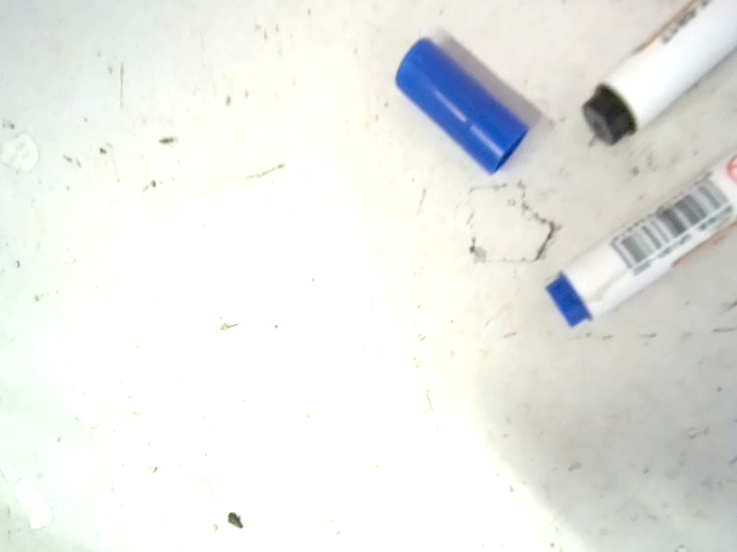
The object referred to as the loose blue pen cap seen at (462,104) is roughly 3 cm long.
